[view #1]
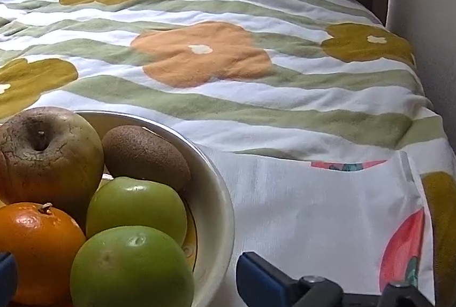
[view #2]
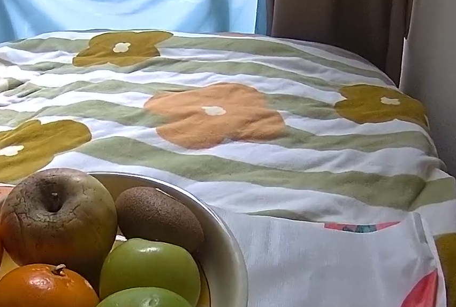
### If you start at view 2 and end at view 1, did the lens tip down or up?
Down.

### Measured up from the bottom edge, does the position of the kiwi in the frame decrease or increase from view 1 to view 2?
Decrease.

